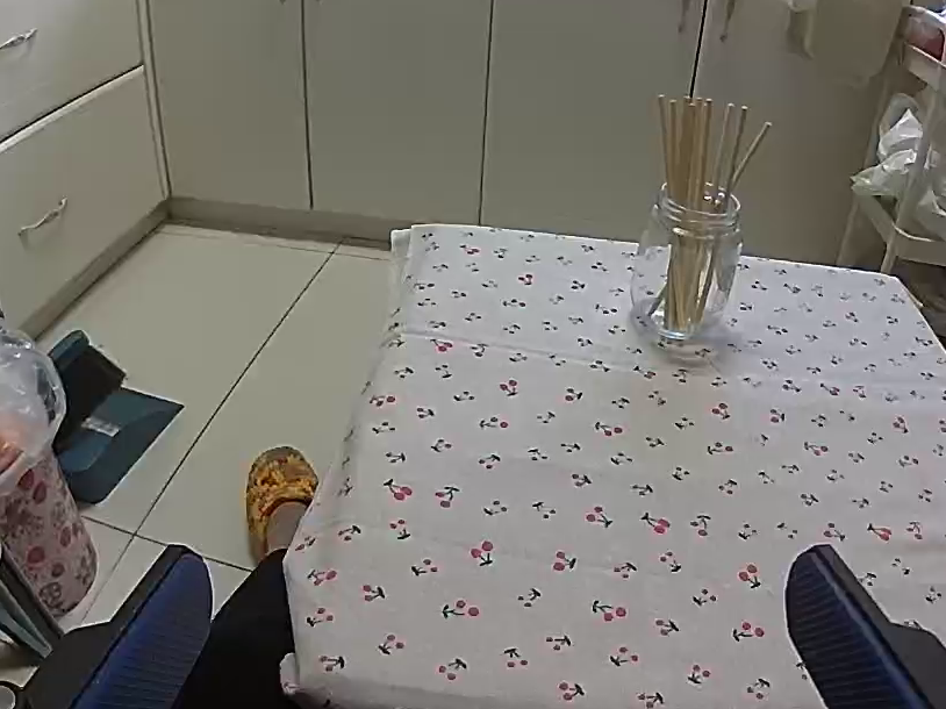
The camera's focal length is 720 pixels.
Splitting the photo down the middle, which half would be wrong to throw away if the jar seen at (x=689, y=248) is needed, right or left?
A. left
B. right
B

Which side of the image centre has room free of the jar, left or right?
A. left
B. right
A

